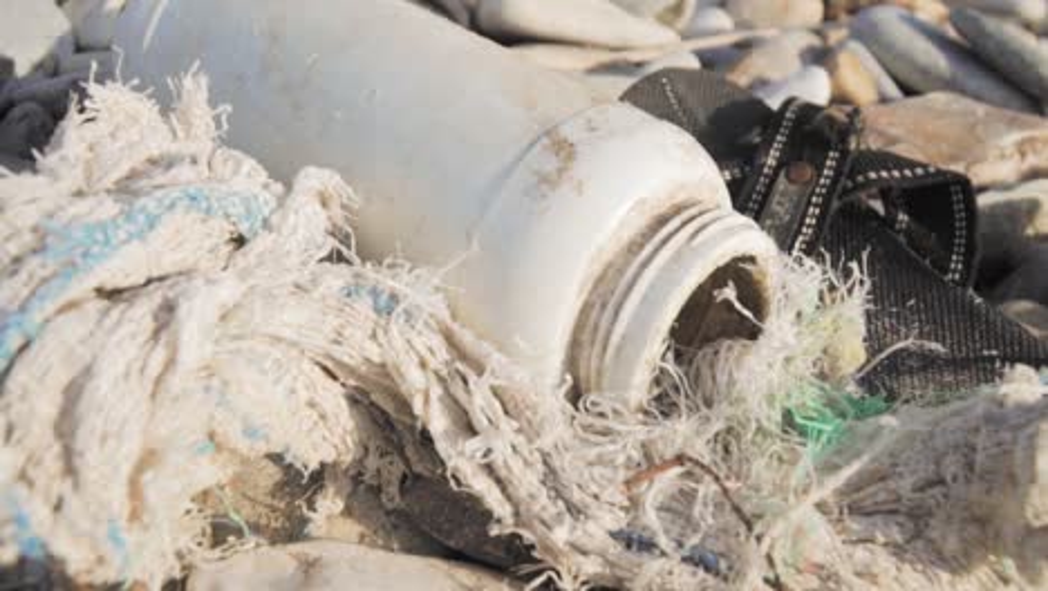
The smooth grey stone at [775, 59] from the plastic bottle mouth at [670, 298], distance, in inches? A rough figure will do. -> Approximately 11 in.
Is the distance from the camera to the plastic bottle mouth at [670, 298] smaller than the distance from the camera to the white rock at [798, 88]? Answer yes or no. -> Yes
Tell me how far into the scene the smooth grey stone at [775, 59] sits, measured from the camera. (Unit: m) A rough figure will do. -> Roughly 0.65 m from the viewpoint.
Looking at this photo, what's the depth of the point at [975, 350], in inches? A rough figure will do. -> The depth is 19 in.
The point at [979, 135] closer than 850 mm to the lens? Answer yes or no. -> Yes
